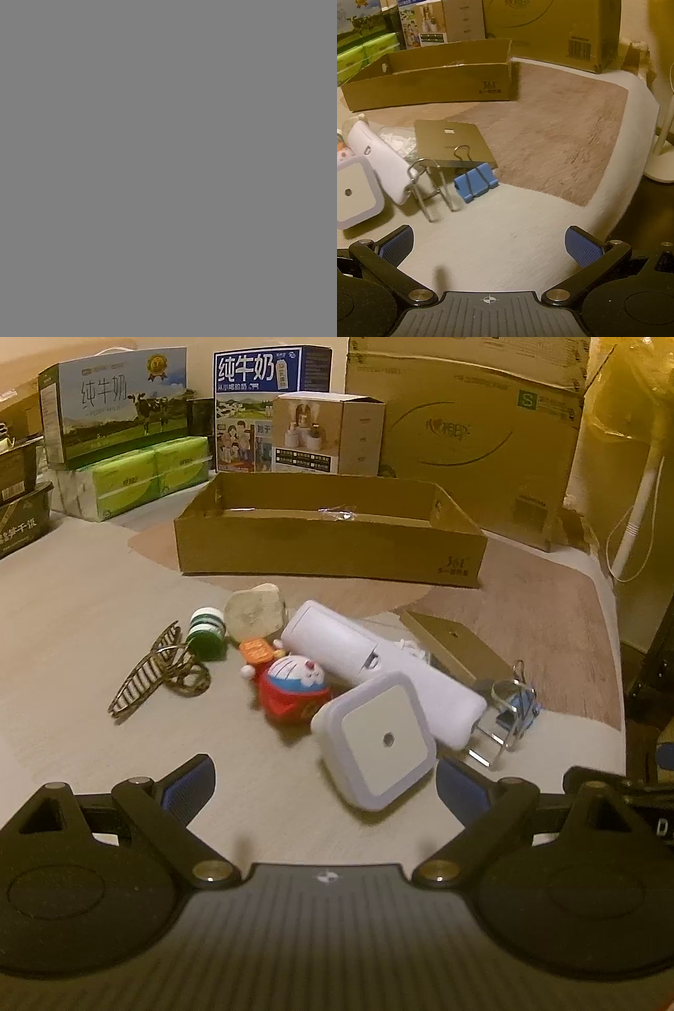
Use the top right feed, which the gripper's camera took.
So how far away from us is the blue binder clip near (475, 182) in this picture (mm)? 236 mm
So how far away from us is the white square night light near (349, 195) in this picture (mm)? 196 mm
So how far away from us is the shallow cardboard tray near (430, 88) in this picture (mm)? 370 mm
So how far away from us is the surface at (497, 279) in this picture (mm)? 173 mm
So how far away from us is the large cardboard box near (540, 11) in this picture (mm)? 452 mm
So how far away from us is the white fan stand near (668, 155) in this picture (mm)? 929 mm
